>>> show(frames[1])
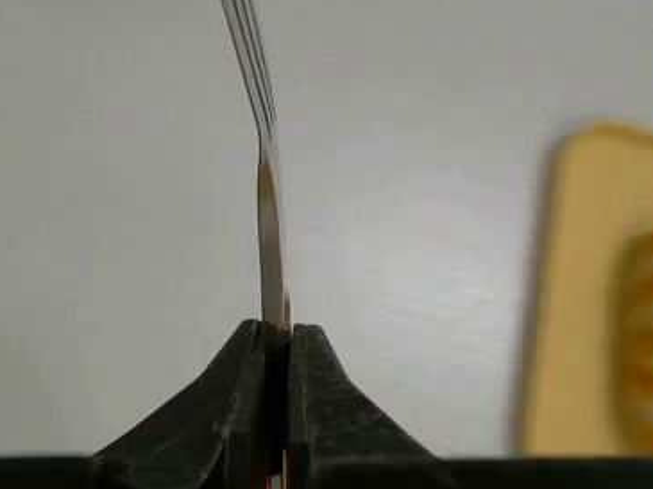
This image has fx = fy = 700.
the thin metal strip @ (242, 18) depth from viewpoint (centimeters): 40.5
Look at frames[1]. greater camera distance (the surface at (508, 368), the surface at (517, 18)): surface at (517, 18)
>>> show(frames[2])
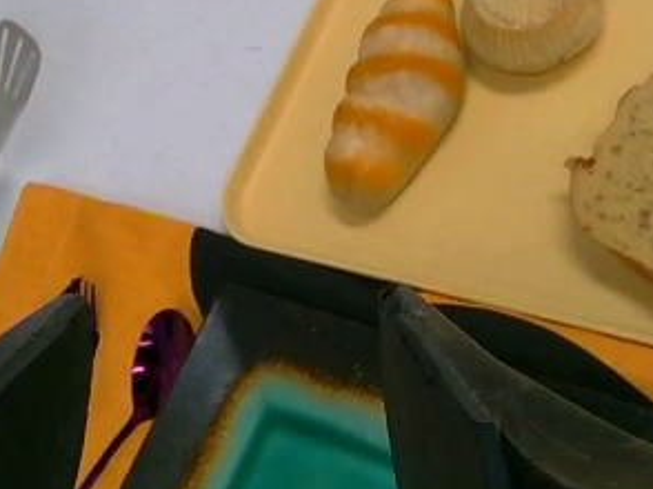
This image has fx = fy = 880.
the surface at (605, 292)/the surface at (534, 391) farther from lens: surface at (605, 292)
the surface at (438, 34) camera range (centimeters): 42.6
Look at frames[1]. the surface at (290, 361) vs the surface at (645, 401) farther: surface at (645, 401)
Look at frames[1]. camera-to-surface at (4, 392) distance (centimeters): 33.3
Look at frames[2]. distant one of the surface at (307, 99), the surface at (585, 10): surface at (307, 99)
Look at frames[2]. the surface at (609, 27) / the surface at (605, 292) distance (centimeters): 13.6
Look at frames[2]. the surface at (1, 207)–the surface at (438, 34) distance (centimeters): 30.3
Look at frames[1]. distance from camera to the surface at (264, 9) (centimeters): 41.4
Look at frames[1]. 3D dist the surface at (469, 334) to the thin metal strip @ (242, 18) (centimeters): 22.2
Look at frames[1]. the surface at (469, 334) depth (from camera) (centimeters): 39.0
